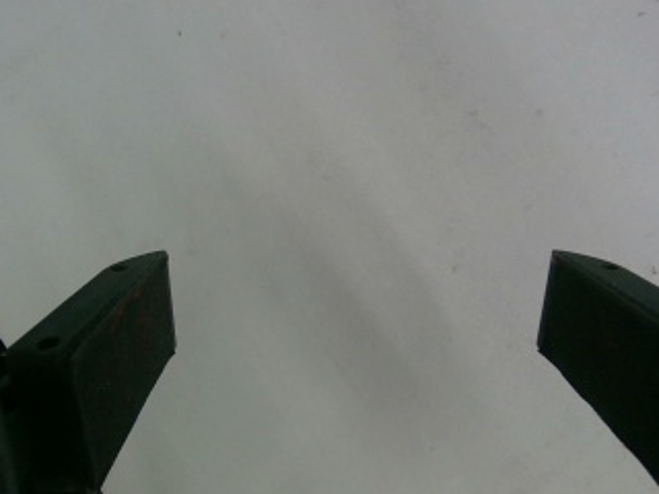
Depth estimate for the point at column 590, row 46, please.
Options: 16 cm | 33 cm
16 cm

What is the true 3D distance from the point at column 404, row 50 to the point at column 169, row 237?
Options: 11 cm | 17 cm
11 cm

what depth is the point at column 256, row 192 at
Options: 8 cm | 17 cm
17 cm

how far is it the point at column 480, row 153 to the point at column 256, row 192
Options: 4 cm | 2 cm | 17 cm | 9 cm
9 cm

What's the length of the vector from the point at column 462, row 332 to the point at column 643, row 414?
Options: 5 cm | 10 cm
10 cm

Camera distance of the point at column 169, row 237?
Options: 33 cm | 17 cm
17 cm

